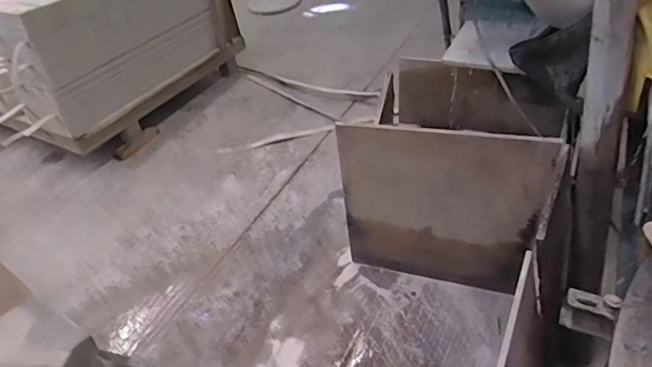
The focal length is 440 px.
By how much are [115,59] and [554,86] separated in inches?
72.09

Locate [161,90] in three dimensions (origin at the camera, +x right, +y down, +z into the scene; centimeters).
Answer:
(-85.5, -48.4, 231.2)

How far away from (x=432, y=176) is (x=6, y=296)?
4.612 ft

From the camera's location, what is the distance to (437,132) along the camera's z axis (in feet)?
3.622

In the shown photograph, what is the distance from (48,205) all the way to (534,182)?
6.178ft

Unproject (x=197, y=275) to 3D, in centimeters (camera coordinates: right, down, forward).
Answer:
(-47.1, 33.7, 162.1)

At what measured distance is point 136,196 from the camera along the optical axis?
198.6 centimetres

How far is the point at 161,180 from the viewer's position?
204.8 centimetres

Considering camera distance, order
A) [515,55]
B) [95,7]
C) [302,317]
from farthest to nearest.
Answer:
[95,7] > [302,317] > [515,55]

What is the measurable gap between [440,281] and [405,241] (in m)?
0.200

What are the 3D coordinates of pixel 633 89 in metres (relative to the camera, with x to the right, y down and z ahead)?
(0.684, -0.210, 0.986)

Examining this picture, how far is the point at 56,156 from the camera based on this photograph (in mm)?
2223

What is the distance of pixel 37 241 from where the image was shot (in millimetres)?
1733

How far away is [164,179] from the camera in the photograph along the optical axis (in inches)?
80.51

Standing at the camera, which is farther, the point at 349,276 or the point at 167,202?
the point at 167,202

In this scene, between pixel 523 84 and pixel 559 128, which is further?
pixel 559 128

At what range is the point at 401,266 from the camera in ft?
4.925

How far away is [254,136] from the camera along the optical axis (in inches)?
84.86

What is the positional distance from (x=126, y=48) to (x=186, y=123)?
1.609 feet

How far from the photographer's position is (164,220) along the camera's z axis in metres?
1.833

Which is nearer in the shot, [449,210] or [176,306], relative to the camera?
[449,210]

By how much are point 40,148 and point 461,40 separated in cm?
204.9

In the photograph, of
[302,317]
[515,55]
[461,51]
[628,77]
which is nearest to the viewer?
[628,77]
